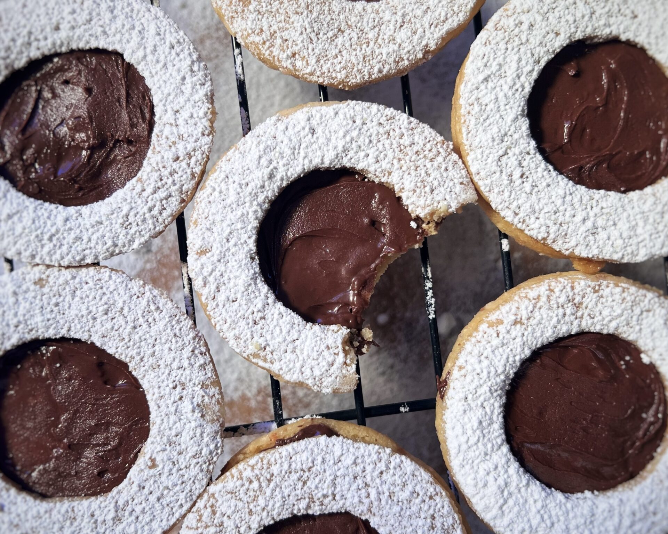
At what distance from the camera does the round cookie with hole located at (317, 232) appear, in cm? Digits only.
16.0
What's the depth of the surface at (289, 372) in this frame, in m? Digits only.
0.160
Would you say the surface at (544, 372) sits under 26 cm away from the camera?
yes
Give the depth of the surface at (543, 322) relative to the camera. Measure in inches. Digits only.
6.3
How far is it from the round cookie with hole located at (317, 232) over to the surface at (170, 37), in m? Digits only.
0.056
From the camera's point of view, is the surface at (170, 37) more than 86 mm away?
yes
